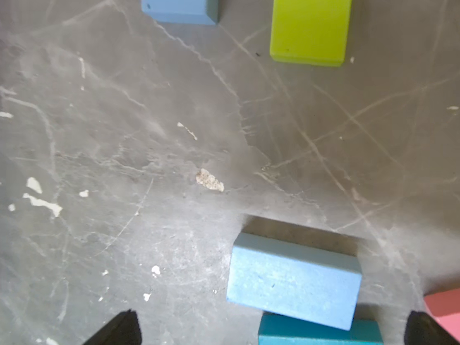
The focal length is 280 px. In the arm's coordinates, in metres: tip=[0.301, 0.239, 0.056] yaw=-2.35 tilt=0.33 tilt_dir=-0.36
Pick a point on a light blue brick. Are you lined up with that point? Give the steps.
Light blue brick: pixel (289, 279)
Where the gripper would land: (278, 271)
Error right in the picture ≈ 0.006 m
Error up in the picture ≈ -0.004 m
Picture right, in the arm's axes = (cos(yaw), sin(yaw)) = (cos(-2.35), sin(-2.35)) = (-0.703, -0.711)
Picture up, in the arm's axes = (-sin(yaw), cos(yaw)) = (0.711, -0.703)
Move = error right * picture right + error up * picture up = 0.006 * (-0.703, -0.711) + (-0.004) * (0.711, -0.703) = (-0.007, -0.001) m
Target = tip + move = (0.301, 0.239) + (-0.007, -0.001) = (0.294, 0.238) m
Distance to move = sqrt((-0.007)^2 + (-0.001)^2) = 0.007 m
Lined up (within 0.02 m)? 0.007 < 0.02, so yes
